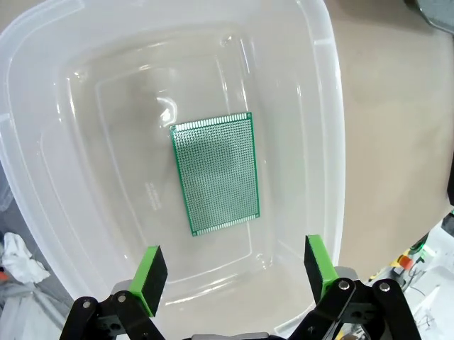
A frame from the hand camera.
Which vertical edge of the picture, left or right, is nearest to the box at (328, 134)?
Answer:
Right.
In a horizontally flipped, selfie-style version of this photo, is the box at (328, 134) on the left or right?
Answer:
Left.
